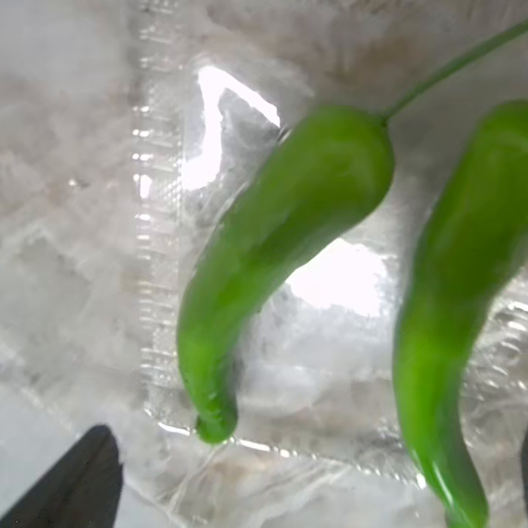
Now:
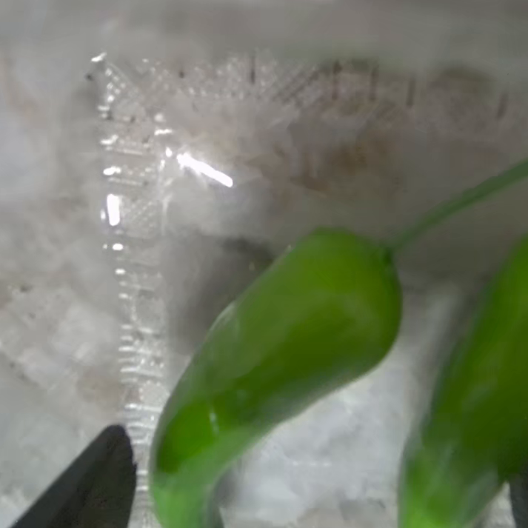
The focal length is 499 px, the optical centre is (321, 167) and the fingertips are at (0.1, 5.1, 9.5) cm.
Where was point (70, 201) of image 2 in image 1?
[130, 97]
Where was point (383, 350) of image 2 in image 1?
[378, 198]
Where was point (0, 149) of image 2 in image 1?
[73, 47]
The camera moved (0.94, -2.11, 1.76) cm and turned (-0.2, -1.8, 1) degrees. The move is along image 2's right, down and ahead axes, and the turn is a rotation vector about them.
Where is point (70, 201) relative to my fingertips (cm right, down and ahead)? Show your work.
Same point in image 1: (130, 97)
Lens distortion: small, but non-square pixels can throw off triangulation
Depth by eye ≈ 9.9 cm
Right of the camera = (x − centre x) × depth ÷ focal length = (70 − 321) × 9.9 ÷ 499 = -5.0 cm
Down from the camera = (y − centre y) × depth ÷ focal length = (201 − 167) × 9.9 ÷ 499 = 0.7 cm
Offset = (right, down, depth) − fingertips = (-5.0, 0.7, 9.9) − (0.1, 5.1, 9.5) = (-5.1, -4.4, 0.4) cm
Between the fingers? no
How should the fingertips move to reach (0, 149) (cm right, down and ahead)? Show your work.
Same point in image 1: (73, 47)
Lens distortion: small, but non-square pixels can throw off triangulation
Depth by eye ≈ 9.7 cm
Right of the camera = (x − centre x) × depth ÷ focal length = (0 − 321) × 9.7 ÷ 499 = -6.2 cm
Down from the camera = (y − centre y) × depth ÷ focal length = (149 − 167) × 9.7 ÷ 499 = -0.3 cm
Offset = (right, down, depth) − fingertips = (-6.2, -0.3, 9.7) − (0.1, 5.1, 9.5) = (-6.3, -5.4, 0.2) cm
Between the fingers? no
